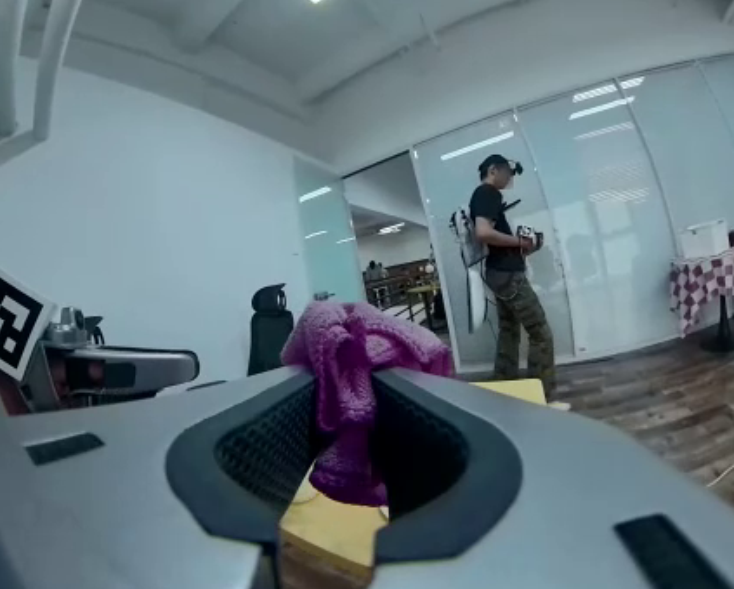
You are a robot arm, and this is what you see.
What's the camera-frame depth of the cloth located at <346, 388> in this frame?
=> ~9.7 cm
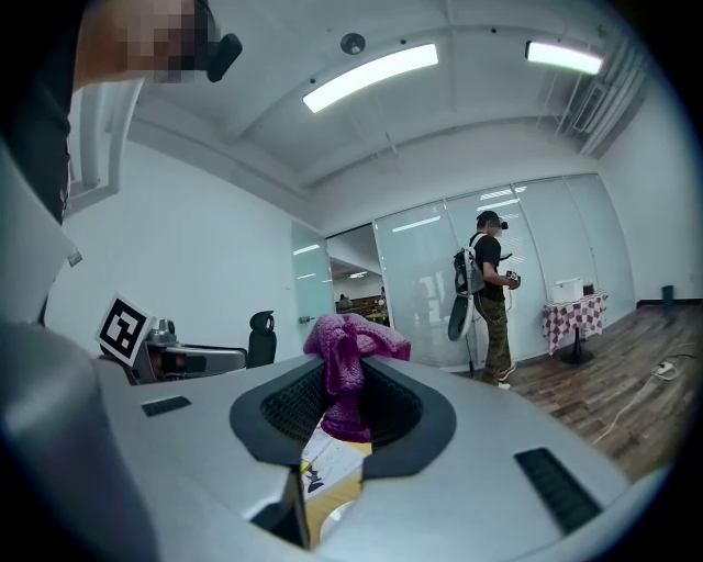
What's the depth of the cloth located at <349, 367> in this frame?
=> ~9.0 cm
